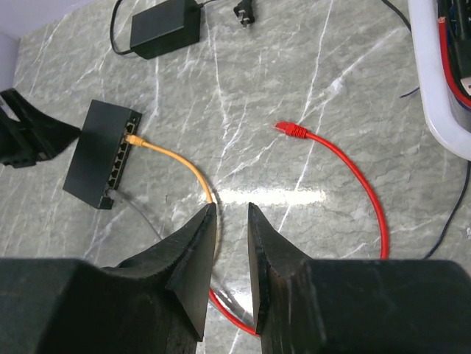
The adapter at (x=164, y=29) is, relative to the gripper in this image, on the left.
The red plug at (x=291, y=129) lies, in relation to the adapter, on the right side of it in the image.
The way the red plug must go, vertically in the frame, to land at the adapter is up.
